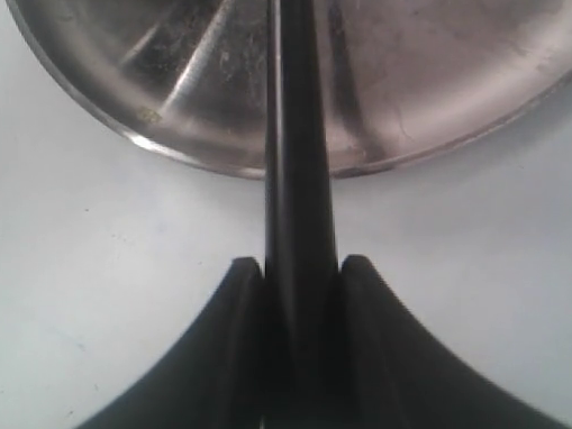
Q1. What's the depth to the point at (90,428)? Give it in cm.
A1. 6.7 cm

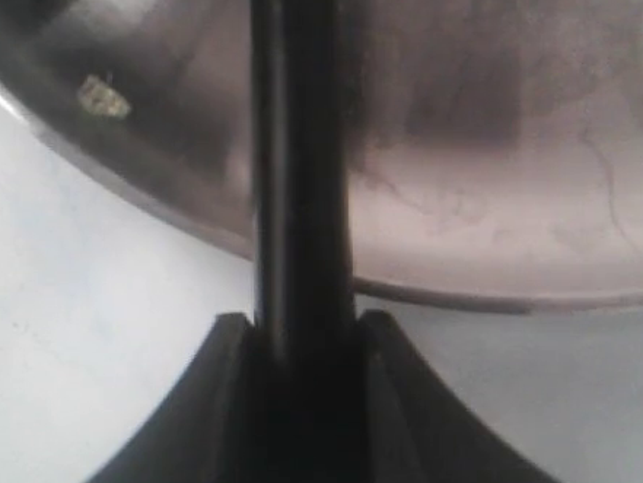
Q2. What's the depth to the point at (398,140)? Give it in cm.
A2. 13.1 cm

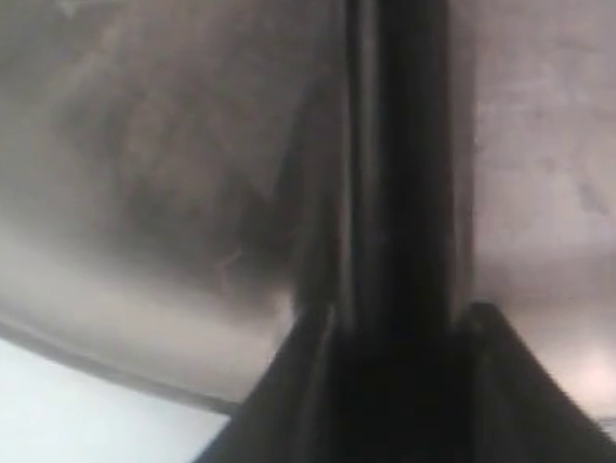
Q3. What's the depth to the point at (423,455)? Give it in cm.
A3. 11.1 cm

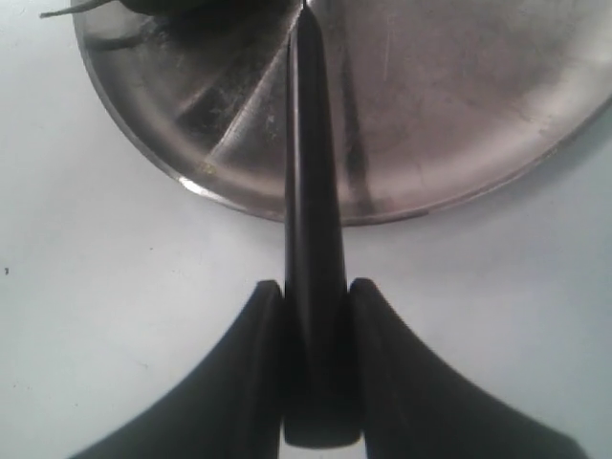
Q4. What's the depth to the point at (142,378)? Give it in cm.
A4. 20.7 cm

